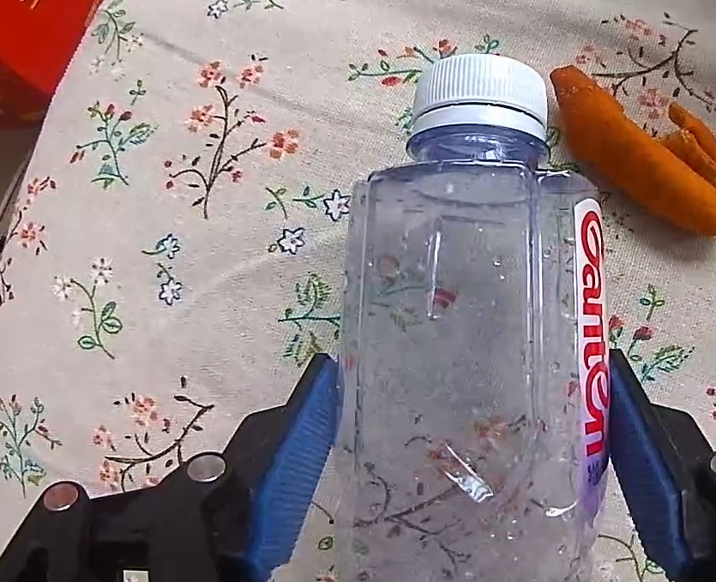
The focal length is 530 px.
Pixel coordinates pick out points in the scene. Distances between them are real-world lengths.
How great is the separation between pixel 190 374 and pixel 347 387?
8.9 cm

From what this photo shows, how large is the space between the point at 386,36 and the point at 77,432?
7.25 inches

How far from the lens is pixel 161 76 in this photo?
0.613ft

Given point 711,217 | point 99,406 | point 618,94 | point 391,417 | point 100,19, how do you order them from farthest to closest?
point 100,19
point 99,406
point 618,94
point 711,217
point 391,417

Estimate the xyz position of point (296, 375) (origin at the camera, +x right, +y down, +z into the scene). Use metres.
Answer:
(-0.020, 0.026, 0.163)

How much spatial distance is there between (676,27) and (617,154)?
6.8cm

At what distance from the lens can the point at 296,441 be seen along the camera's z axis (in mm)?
92

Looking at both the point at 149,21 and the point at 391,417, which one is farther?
the point at 149,21

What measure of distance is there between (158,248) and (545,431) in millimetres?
142

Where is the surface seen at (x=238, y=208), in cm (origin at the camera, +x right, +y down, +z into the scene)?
(-4.0, -2.6, 17.2)

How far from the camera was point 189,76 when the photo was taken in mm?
184

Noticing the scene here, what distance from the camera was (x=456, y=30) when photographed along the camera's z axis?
16.6cm

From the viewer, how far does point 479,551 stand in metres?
0.09

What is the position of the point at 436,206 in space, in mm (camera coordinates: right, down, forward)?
(14, -15, 93)

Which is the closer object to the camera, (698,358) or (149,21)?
(698,358)

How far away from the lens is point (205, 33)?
0.610 feet

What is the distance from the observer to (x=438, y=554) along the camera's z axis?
88 mm

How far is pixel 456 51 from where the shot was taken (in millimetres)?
165

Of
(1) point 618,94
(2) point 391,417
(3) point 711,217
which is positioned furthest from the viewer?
(1) point 618,94

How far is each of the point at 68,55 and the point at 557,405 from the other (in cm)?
56.9

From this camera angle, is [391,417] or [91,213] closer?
[391,417]

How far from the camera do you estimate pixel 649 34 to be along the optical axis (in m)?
0.15

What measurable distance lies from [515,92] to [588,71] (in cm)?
7.6
